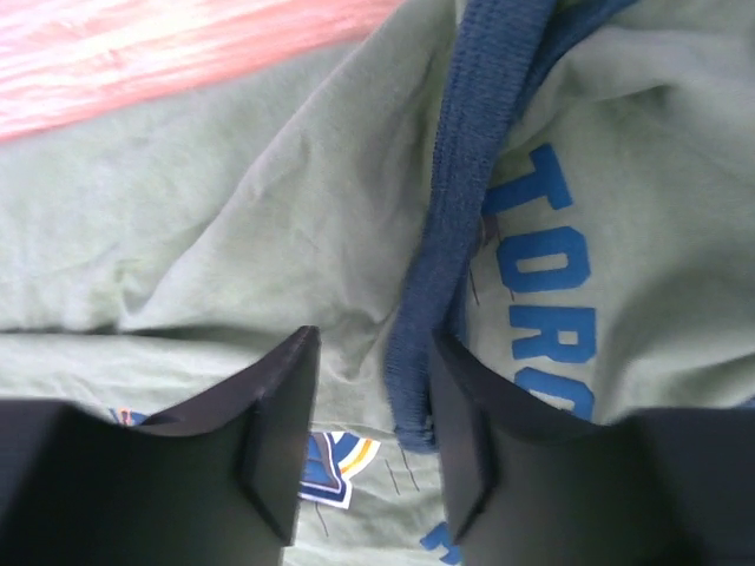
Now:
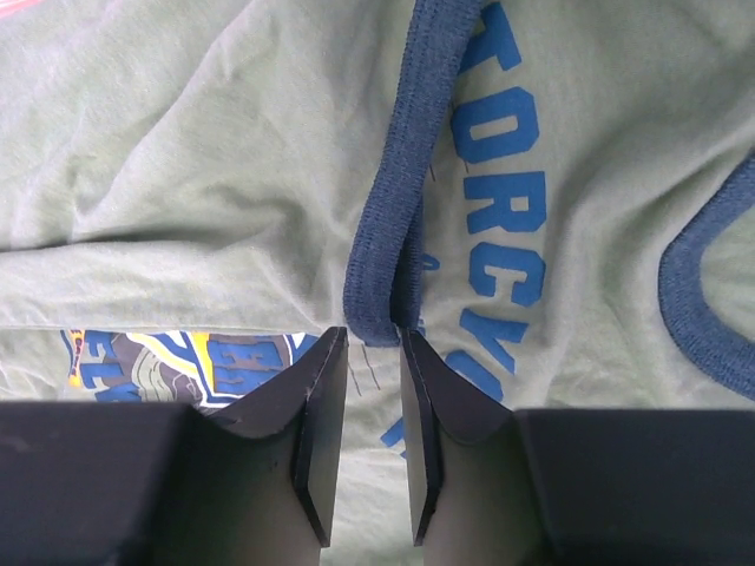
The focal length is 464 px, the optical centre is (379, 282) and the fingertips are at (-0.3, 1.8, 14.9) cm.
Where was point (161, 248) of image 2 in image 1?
[202, 347]
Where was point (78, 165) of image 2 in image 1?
[125, 266]
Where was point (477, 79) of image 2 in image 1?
[525, 215]
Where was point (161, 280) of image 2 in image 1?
[200, 373]
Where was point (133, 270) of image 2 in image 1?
[175, 364]
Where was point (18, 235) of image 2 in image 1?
[69, 320]
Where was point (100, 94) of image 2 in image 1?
[146, 207]
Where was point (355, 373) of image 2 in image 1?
[394, 473]
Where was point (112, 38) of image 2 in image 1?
[158, 159]
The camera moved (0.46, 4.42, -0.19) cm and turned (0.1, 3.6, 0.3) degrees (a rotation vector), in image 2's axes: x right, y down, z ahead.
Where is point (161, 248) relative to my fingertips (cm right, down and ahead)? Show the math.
Match in image 1: (202, 347)
Lens distortion: small
Without the rotation = (202, 347) rotated by (-0.1, -3.6, -0.3) degrees = (168, 351)
Shift in y = 351 − 248 = 103 px
Pixels from centre = 351 − 282 = 69 px
Depth = (focal length × move down − pixels from centre × move ahead) / shift = (464 × 4.42 − 69 × (-0.19)) / 103 = (2050.88 − (-13.11)) / 103 = 2063.99 / 103 = 20.0 cm
Right of the camera = (x − centre x) × depth / focal length = (161 − 379) × 20.0 / 464 = -9.4 cm
Down from the camera = (y − centre y) × depth / focal length = (248 − 282) × 20.0 / 464 = -1.5 cm
Offset = (right, down, depth) − fingertips = (-9.4, -1.5, 20.0) − (-0.3, 1.8, 14.9) = (-9.1, -3.3, 5.1) cm
If I closed now, would that point be between the fingertips? no
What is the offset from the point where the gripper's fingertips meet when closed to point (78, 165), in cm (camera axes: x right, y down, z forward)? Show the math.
Match in image 1: (125, 266)
Lens distortion: small
Without the rotation = (125, 266) rotated by (-0.1, -3.6, -0.3) degrees = (86, 268)
Shift in y = 268 − 165 = 103 px
Pixels from centre = 268 − 282 = -14 px
Depth = (focal length × move down − pixels from centre × move ahead) / shift = (464 × 4.42 − (-14) × (-0.19)) / 103 = (2050.88 − 2.66) / 103 = 2048.22 / 103 = 19.9 cm
Right of the camera ≈ -13.1 cm
Down from the camera ≈ -5.1 cm
Offset = (right, down, depth) − fingertips = (-13.1, -5.1, 19.9) − (-0.3, 1.8, 14.9) = (-12.8, -6.9, 5.0) cm
If I closed now, would that point be between the fingertips? no
